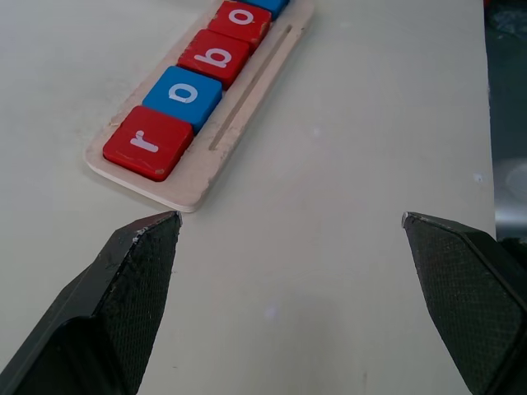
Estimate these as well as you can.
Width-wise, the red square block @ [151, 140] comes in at 3.3 centimetres.
